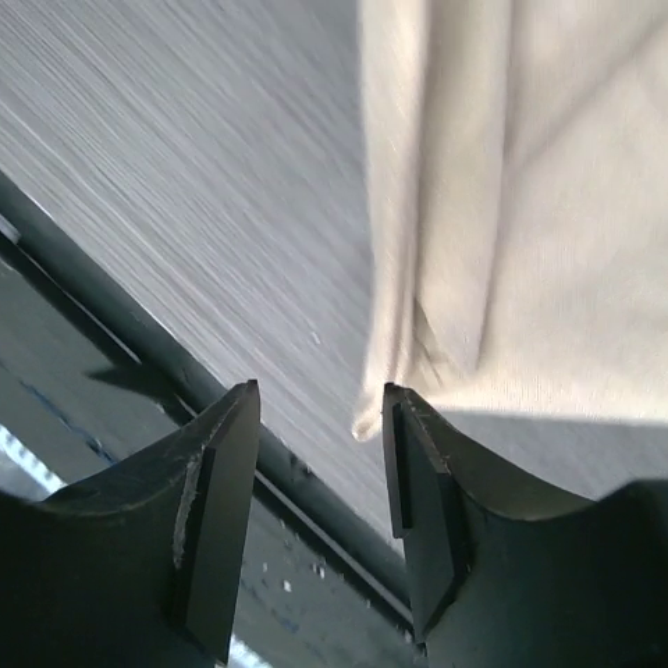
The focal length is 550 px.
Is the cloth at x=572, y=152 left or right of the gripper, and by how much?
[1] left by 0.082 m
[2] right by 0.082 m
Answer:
2
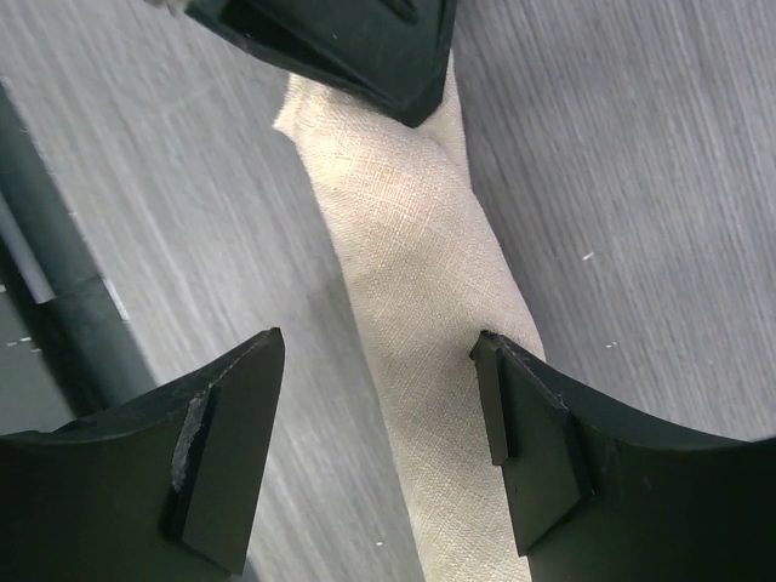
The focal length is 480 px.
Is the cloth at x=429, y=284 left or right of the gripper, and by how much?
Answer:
Right by 0.015 m
